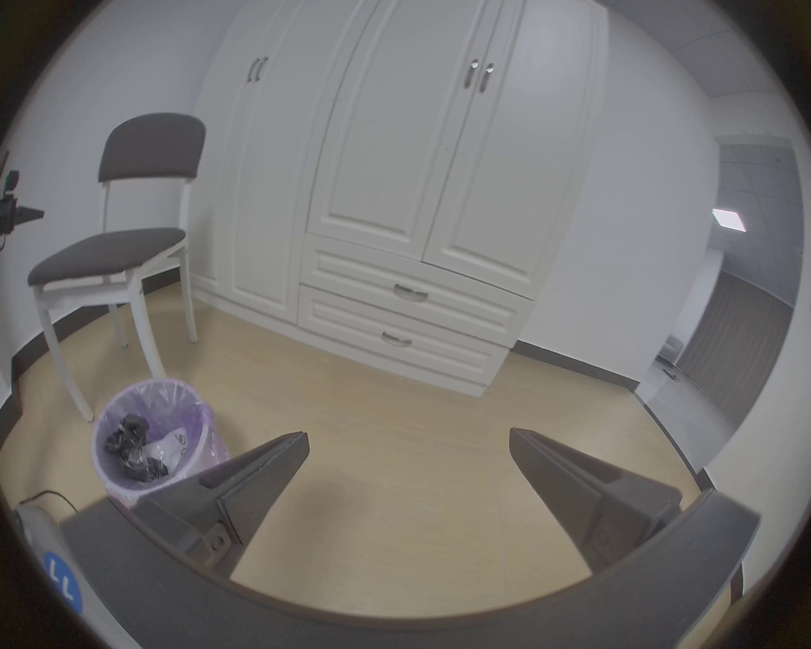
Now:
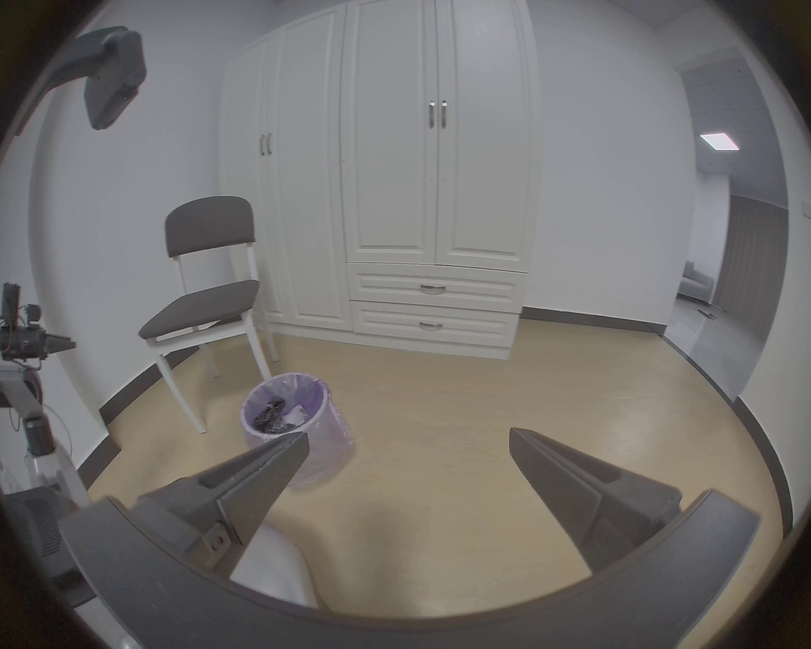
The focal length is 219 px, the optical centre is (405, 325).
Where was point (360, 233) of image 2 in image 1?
[333, 196]
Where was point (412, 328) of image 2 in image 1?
[371, 337]
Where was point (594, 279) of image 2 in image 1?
[584, 323]
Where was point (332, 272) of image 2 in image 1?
[285, 241]
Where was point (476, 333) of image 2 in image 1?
[452, 361]
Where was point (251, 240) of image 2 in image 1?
[192, 175]
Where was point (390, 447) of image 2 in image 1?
[309, 508]
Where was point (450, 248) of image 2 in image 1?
[447, 245]
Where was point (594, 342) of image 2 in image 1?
[571, 390]
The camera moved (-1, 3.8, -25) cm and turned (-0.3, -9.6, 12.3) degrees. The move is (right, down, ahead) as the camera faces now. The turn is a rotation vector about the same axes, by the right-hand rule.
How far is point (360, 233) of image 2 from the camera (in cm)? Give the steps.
Match in image 1: (333, 196)
Lens distortion: too large to triangulate
Depth by eye ~ 89.2 cm
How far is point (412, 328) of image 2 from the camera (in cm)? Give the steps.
Match in image 1: (371, 337)
Lens distortion: small
With the camera's turn undone = (371, 337) rotated by (0.3, 9.6, -12.3) degrees = (411, 339)
Parallax in y = 339 - 328 = 11 px
Pixels from centre = 339 - 325 = 14 px
Depth = (focal length * move down - pixels from centre * move ahead) / parallax = (219 * 3.8 - 14 * (-25)) / 11 = (832.2 - (-350)) / 11 = 1182.2 / 11 = 107.5 cm
